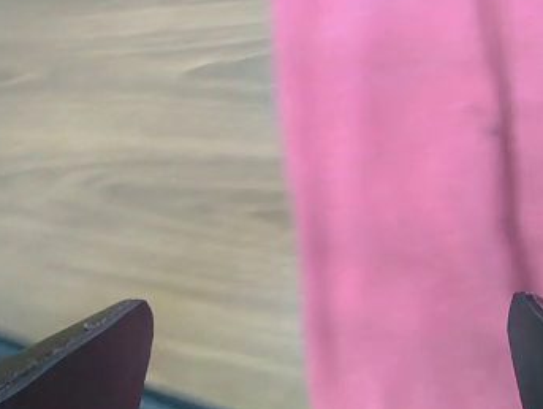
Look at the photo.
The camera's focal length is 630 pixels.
Out of the spot at pixel x=206, y=99 and the spot at pixel x=79, y=40, closest to the camera is the spot at pixel x=206, y=99.
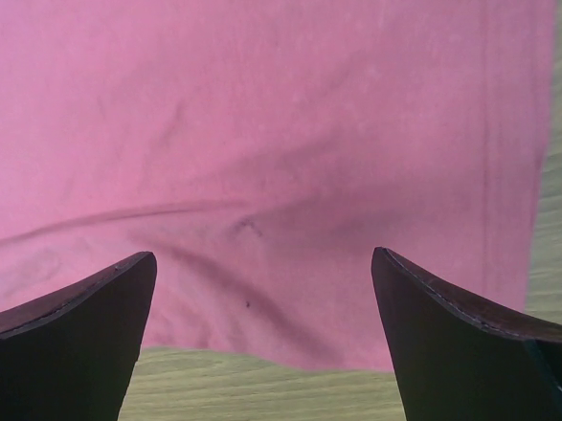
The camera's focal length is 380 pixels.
Out of the spot at pixel x=11, y=304 and the spot at pixel x=401, y=270, closest to the camera is the spot at pixel x=401, y=270.
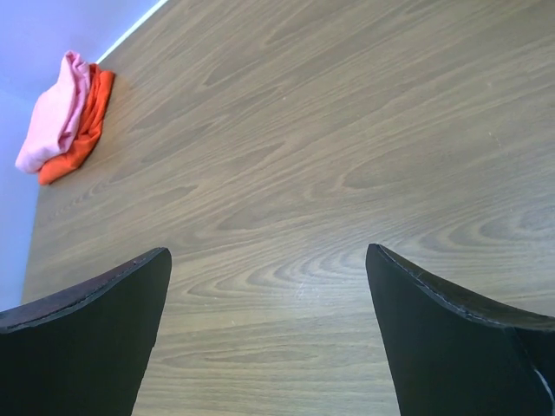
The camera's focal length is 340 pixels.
Out of the spot at pixel x=278, y=277 and the spot at pixel x=221, y=56, closest to the camera is the spot at pixel x=278, y=277.
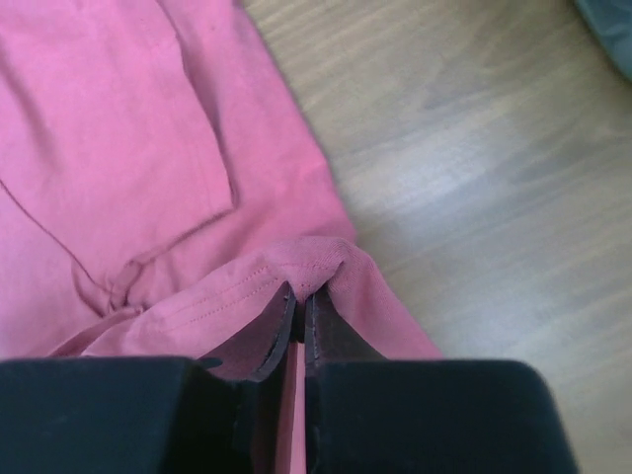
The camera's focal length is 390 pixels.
Out of the spot at pixel x=204, y=190 and the spot at pixel x=280, y=350, closest to the camera is the spot at pixel x=280, y=350.
